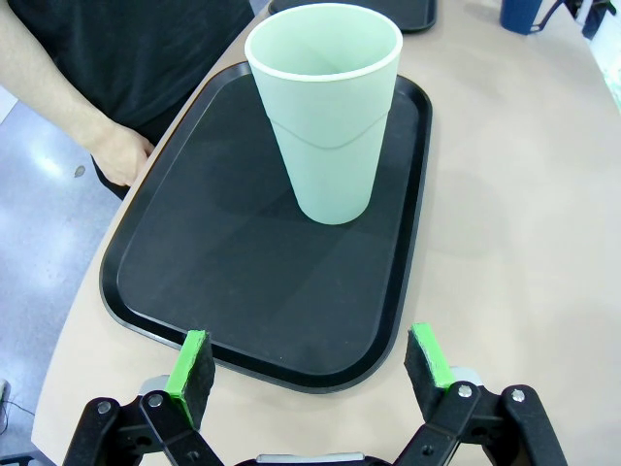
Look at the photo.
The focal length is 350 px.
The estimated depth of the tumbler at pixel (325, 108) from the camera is 17.1 cm.
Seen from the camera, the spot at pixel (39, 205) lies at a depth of 152.4 cm.
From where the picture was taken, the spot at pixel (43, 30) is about 28.4 cm away.
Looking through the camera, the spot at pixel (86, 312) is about 28.3 cm away.
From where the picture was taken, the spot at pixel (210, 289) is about 28.1 cm away.
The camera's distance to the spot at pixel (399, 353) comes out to 24.8 cm.
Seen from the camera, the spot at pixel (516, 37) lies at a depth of 43.3 cm.
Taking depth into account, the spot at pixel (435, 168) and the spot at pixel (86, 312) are 36.3 cm apart.
